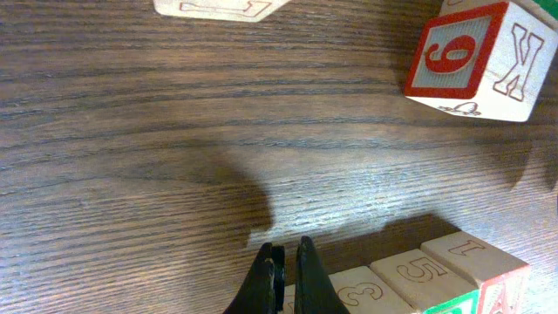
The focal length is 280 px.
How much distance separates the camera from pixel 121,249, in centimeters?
9.0 centimeters
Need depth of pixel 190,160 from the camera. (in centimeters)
9.1 centimeters
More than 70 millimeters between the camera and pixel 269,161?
yes
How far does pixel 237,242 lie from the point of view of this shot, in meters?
0.103 meters
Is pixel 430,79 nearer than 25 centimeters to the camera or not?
yes
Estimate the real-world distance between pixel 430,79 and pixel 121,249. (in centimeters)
12.1 centimeters
